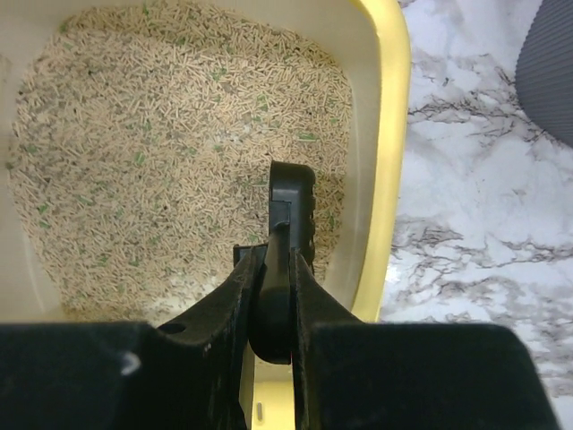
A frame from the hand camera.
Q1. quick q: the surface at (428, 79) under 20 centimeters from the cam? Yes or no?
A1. No.

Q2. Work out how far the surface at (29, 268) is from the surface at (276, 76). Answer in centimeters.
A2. roughly 25.3 centimeters

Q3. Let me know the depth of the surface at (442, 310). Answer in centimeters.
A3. Somewhere near 34.5 centimeters.

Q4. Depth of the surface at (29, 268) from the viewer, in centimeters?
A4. I'd say 28.3 centimeters.

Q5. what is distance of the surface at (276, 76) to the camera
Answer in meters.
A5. It's 0.281 meters away.

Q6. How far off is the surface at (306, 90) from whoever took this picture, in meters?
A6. The depth is 0.280 meters.

